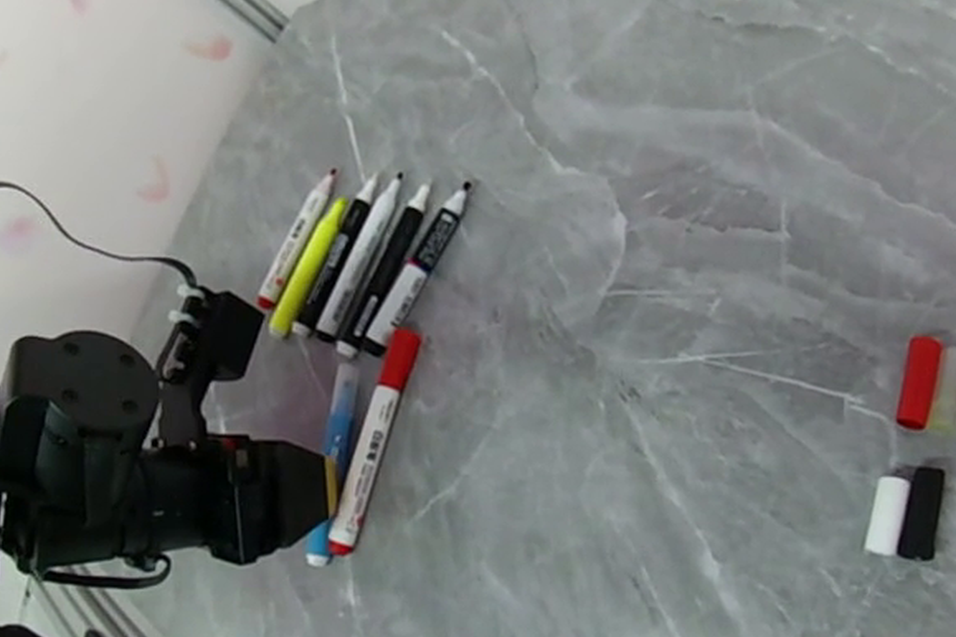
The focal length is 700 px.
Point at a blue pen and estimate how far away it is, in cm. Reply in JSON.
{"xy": [339, 441], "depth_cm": 44.0}
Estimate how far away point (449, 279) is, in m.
0.45
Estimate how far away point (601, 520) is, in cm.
33.1
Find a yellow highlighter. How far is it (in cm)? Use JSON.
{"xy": [316, 250], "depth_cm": 53.2}
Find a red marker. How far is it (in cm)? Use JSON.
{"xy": [403, 344], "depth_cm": 43.7}
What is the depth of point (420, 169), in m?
0.52
